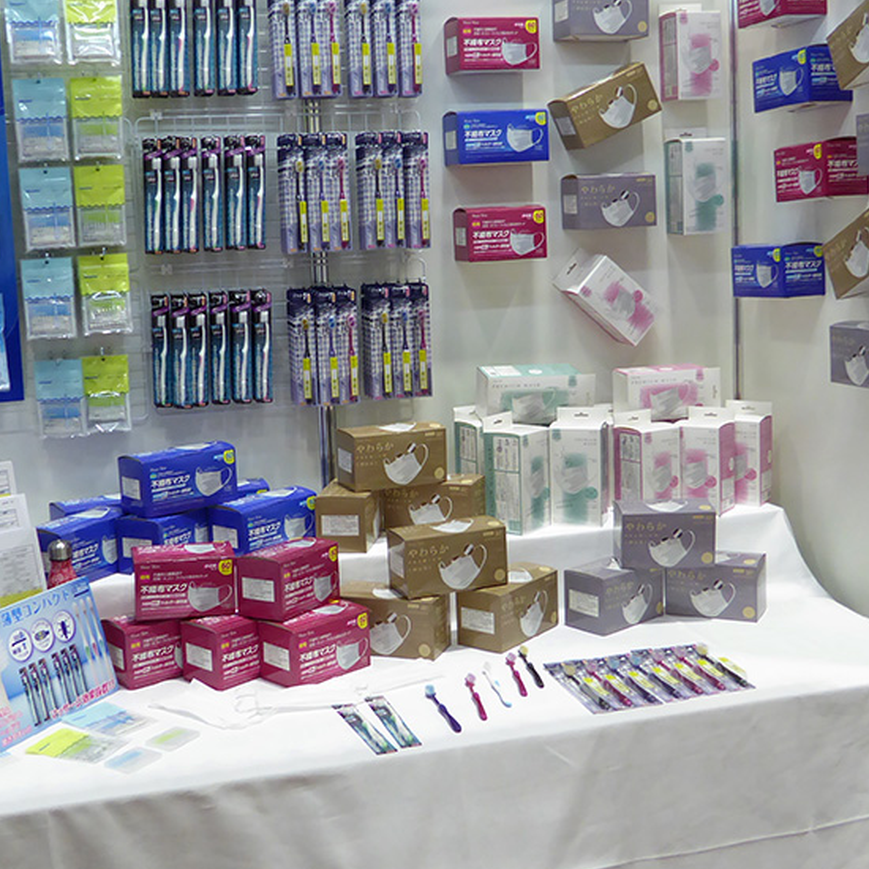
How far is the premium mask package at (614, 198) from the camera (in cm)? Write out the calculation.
Edge pixels: (561, 202), (656, 200)
True span ≈ 21.1 cm
Span in the image = sqrt((656 - 561)^2 + (202 - 200)^2) = 95 px
Focal length ≈ 1310 px
Distance = focal length * true span / span in the image = 1310 * 21.1 / 95 = 291.0 cm
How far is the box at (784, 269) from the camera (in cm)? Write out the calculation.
Edge pixels: (731, 273), (825, 269)
True span ≈ 20.0 cm
Span in the image = sqrt((825 - 731)^2 + (273 - 269)^2) = 94 px
Distance = focal length * true span / span in the image = 1310 * 20.0 / 94 = 278.7 cm
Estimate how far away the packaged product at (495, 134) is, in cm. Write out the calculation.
Edge pixels: (443, 139), (549, 134)
True span ≈ 22.8 cm
Span in the image = sqrt((549 - 443)^2 + (139 - 134)^2) = 106 px
Distance = focal length * true span / span in the image = 1310 * 22.8 / 106 = 281.8 cm
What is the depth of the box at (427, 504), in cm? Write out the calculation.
Edge pixels: (381, 509), (485, 493)
True span ≈ 20.7 cm
Span in the image = sqrt((485 - 381)^2 + (509 - 493)^2) = 105 px
Distance = focal length * true span / span in the image = 1310 * 20.7 / 105 = 258.3 cm
